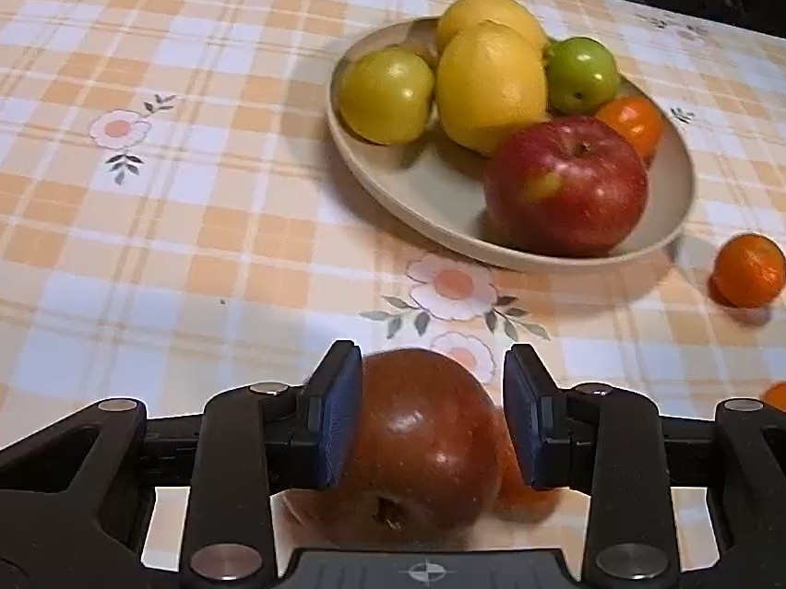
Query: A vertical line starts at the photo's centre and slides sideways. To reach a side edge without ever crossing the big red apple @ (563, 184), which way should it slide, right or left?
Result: left
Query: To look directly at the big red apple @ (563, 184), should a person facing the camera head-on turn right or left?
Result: left
